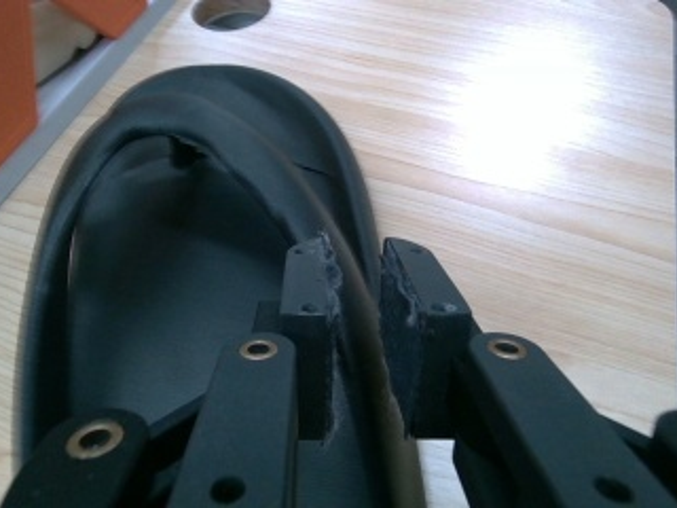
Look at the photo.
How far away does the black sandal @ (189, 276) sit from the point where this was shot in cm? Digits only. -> 17.2
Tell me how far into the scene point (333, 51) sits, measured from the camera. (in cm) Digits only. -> 25.7
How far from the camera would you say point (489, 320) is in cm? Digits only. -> 16.8
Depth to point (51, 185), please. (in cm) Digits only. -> 20.7
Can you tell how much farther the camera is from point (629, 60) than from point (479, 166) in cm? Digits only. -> 3.8
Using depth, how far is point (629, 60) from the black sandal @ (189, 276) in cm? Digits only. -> 24.8
